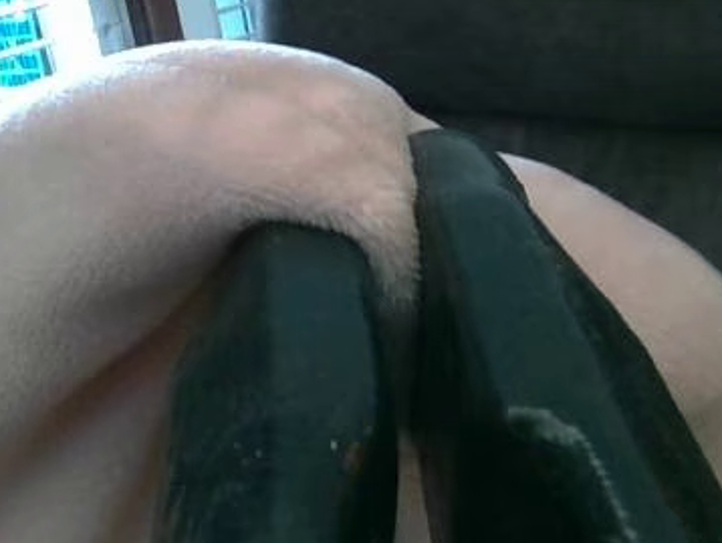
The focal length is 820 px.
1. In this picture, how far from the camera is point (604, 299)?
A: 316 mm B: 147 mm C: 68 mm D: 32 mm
C
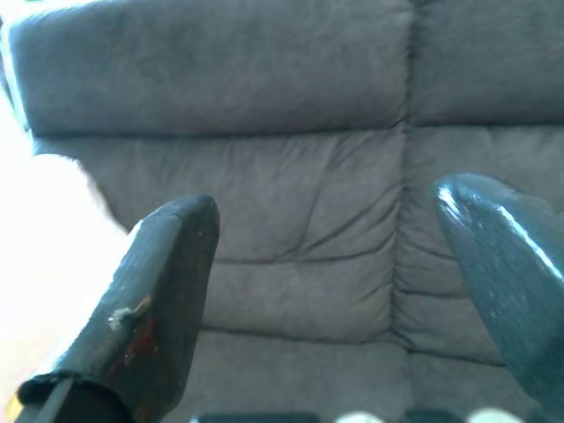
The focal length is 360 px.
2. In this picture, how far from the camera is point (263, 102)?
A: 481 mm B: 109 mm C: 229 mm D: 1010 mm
A
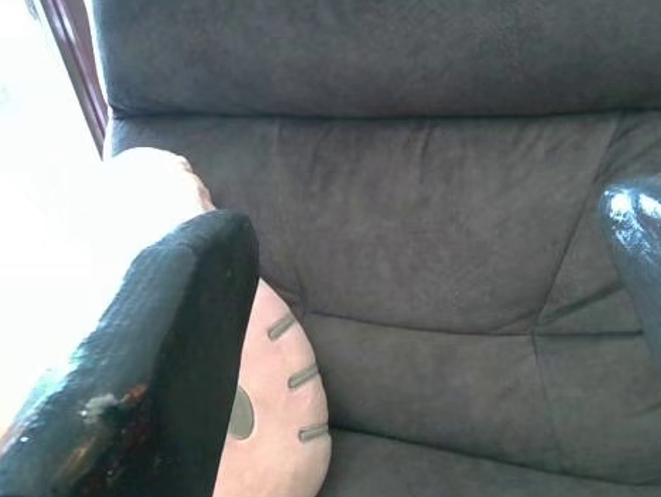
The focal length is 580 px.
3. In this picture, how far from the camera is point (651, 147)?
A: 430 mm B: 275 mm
A
